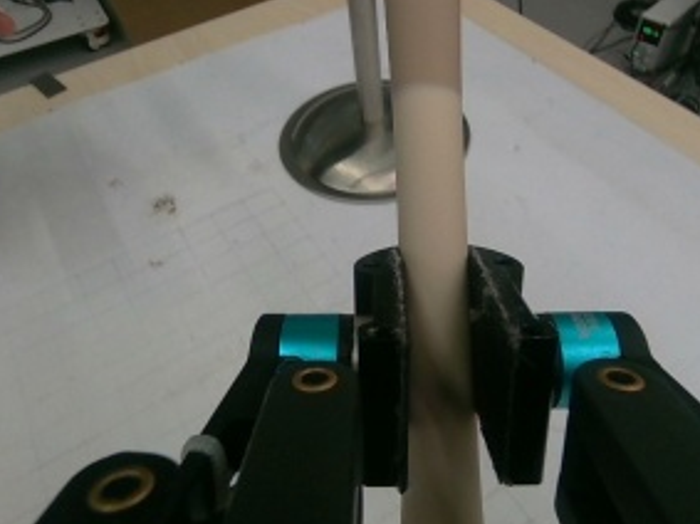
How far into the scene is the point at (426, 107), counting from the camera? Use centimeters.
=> 9.7 cm
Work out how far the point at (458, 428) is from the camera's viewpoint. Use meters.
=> 0.096 m
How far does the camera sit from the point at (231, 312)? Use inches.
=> 13.0 in
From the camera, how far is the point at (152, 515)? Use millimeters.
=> 52 mm
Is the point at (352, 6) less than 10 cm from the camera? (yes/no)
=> no
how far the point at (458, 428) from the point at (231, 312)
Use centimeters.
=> 25.2 cm
